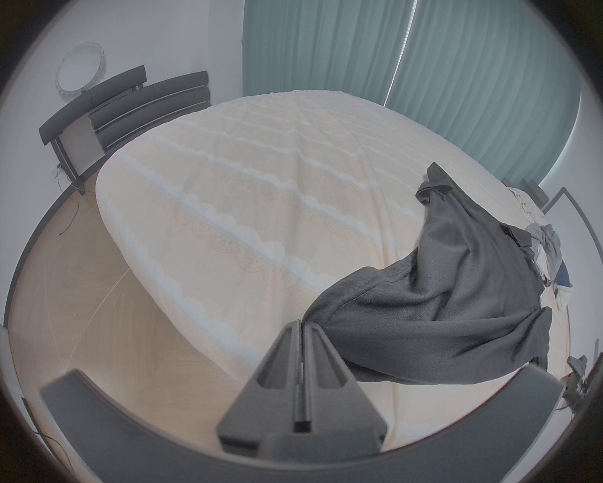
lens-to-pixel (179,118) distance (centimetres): 28
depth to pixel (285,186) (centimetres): 18
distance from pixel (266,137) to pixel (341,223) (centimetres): 21
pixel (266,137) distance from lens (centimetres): 25
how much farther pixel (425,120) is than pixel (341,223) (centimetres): 79
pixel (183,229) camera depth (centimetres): 13
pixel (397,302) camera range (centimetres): 11
